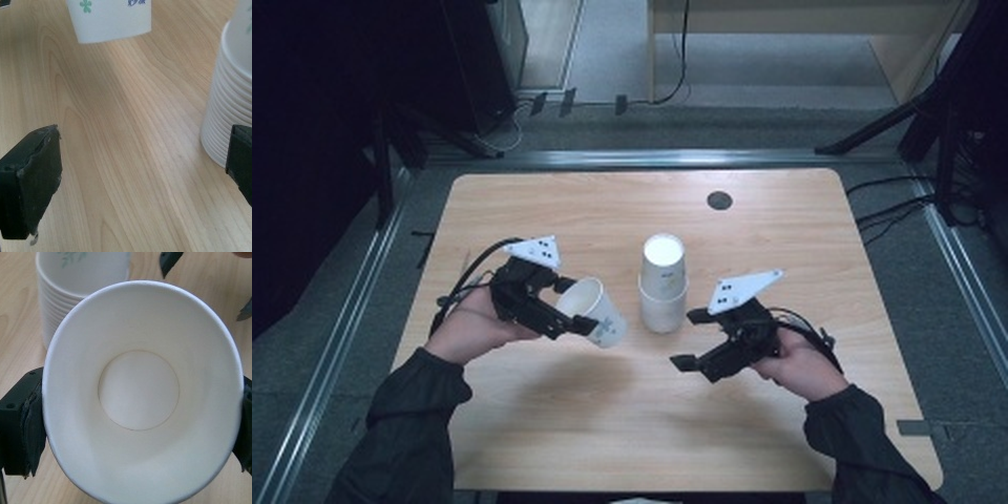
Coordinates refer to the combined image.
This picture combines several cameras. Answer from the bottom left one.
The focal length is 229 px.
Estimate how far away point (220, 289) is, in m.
0.359
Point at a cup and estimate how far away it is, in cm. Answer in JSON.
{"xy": [142, 394], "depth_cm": 11.9}
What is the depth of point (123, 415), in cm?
12.0
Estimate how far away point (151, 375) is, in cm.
11.7
